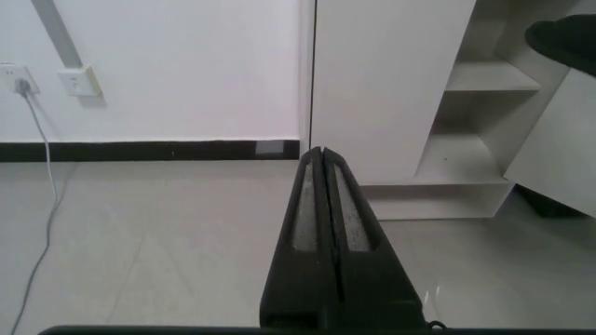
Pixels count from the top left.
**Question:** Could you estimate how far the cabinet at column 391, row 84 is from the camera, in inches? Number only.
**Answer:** 19.4

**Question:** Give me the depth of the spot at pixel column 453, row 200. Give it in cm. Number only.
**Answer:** 74.8

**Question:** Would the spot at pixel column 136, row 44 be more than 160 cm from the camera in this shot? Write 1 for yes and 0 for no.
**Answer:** 0

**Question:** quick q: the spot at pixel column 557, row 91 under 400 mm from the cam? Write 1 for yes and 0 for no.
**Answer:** 0

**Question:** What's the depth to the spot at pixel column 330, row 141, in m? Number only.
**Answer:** 0.560

